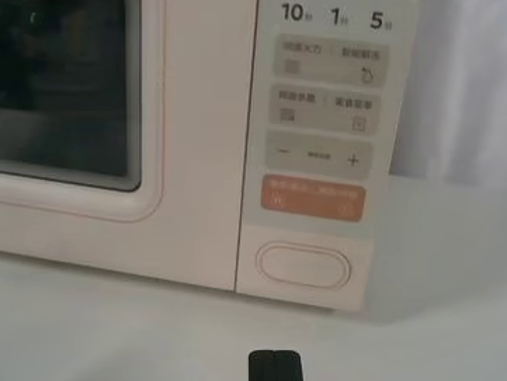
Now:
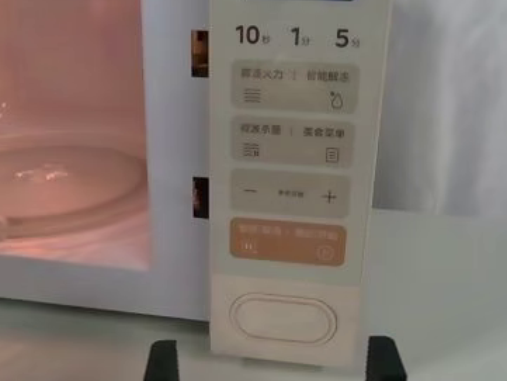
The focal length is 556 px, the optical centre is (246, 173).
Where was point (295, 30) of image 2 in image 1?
[335, 10]
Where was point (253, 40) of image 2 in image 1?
[297, 17]
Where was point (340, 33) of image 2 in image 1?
[375, 15]
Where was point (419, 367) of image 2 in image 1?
[418, 315]
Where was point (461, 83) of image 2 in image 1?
[473, 59]
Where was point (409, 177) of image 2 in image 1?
[416, 146]
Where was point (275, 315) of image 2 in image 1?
[297, 262]
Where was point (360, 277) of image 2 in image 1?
[374, 232]
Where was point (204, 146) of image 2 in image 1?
[245, 109]
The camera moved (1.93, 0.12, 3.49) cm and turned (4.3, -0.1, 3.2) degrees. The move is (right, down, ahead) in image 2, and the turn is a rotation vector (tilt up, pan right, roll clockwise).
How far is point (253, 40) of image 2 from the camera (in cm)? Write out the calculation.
Same point in image 1: (297, 17)
Lens distortion: small
With the camera's turn undone = (297, 17) rotated by (-4.3, 0.1, -3.2) degrees = (290, 59)
Parallax in x = 290 - 253 = 37 px
Pixels from centre = 290 - 246 = 44 px
Depth = (focal length * move right - pixels from centre * move ahead) / parallax = (556 * 1.93 - 44 * 3.49) / 37 = (1073.08 - 153.56) / 37 = 919.52 / 37 = 24.9 cm
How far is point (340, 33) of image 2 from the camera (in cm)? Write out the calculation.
Same point in image 1: (375, 15)
Lens distortion: small
With the camera's turn undone = (375, 15) rotated by (-4.3, 0.1, -3.2) degrees = (366, 52)
Parallax in x = 366 - 340 = 26 px
Pixels from centre = 366 - 246 = 120 px
Depth = (focal length * move right - pixels from centre * move ahead) / parallax = (556 * 1.93 - 120 * 3.49) / 26 = (1073.08 - 418.8) / 26 = 654.28 / 26 = 25.2 cm
